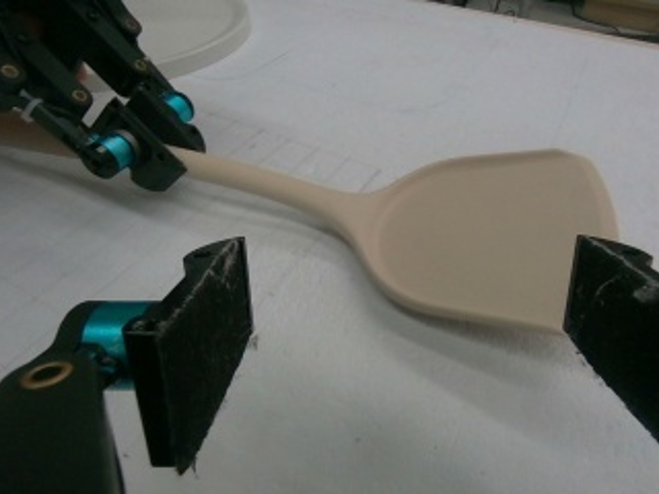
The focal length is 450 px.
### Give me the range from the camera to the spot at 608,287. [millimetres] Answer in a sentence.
Its depth is about 82 millimeters.

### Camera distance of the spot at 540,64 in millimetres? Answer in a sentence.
The camera is 321 millimeters from the spot at 540,64.

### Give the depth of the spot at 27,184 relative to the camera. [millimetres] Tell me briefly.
Close to 237 millimeters.

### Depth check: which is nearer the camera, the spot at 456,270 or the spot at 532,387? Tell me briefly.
Going with the spot at 532,387.

